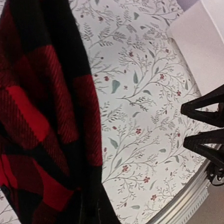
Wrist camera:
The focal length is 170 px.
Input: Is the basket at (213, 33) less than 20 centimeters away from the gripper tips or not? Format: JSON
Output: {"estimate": false}
